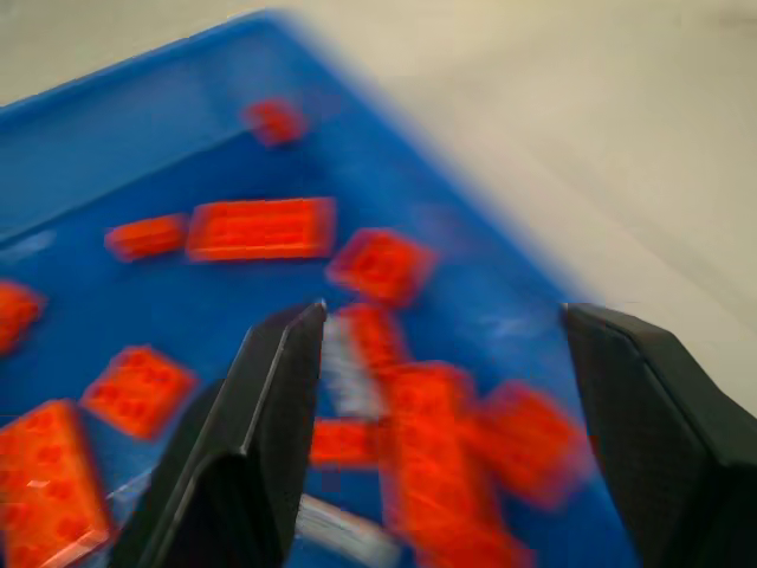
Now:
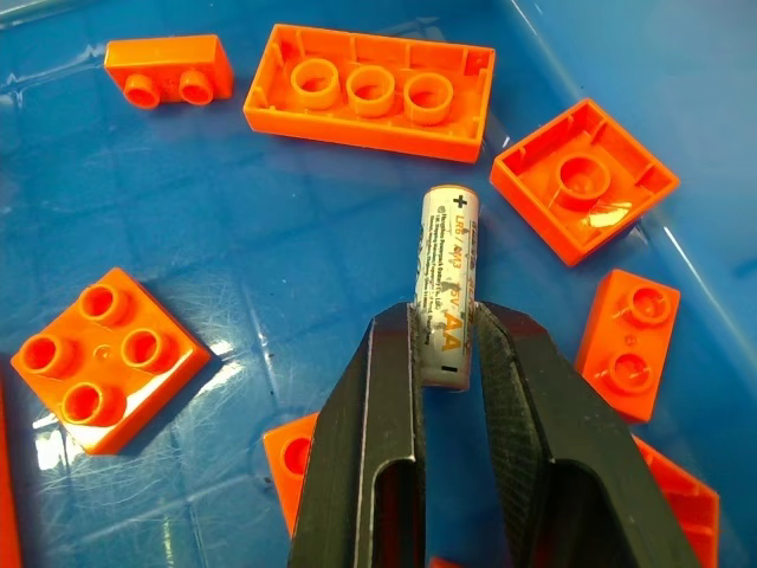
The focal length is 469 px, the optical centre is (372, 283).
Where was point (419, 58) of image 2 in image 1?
[282, 207]
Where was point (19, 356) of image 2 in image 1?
[86, 395]
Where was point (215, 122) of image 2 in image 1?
[177, 260]
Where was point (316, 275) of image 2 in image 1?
[243, 328]
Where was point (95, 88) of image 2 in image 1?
[103, 254]
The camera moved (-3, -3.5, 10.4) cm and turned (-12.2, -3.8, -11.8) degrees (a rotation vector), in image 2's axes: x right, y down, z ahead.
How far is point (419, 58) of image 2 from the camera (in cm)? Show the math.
Same point in image 1: (282, 207)
Lens distortion: small
Without the rotation = (282, 207) rotated by (12.2, 3.8, 11.8) degrees = (338, 86)
Parallax in x = 338 - 419 = -81 px
Pixels from centre = 338 - 372 = -34 px
Depth = (focal length · move right - pixels from centre · move ahead) / parallax = (469 · (-3) - (-34) · 10.4) / (-81) = (-1407 - (-353.6)) / (-81) = -1053.4 / (-81) = 13.0 cm
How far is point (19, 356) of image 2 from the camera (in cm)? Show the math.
Same point in image 1: (86, 395)
Lens distortion: small
Without the rotation = (86, 395) rotated by (12.2, 3.8, 11.8) degrees = (125, 237)
Parallax in y = 237 - 356 = -119 px
Pixels from centre = 237 - 283 = -46 px
Depth = (focal length · move down - pixels from centre · move ahead) / parallax = (469 · (-3.5) - (-46) · 10.4) / (-119) = (-1641.5 - (-478.4)) / (-119) = -1163.1 / (-119) = 9.8 cm
